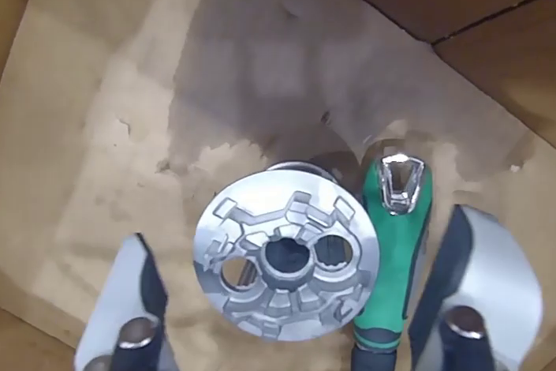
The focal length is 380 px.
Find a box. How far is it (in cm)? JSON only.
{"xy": [52, 28], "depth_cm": 14.9}
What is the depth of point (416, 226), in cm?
14.6
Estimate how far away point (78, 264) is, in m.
0.187
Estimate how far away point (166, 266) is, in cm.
18.5
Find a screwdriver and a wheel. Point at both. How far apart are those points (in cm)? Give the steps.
Screwdriver: pixel (398, 274), depth ≈ 15.3 cm
Wheel: pixel (286, 266), depth ≈ 11.6 cm
Difference in the image plane ≈ 4.3 cm
Depth difference = 15.3 − 11.6 = 3.7 cm
Straight-line distance = √(difference in the image plane² + depth difference²) = √(4.3² + 3.7²) = 5.7 cm
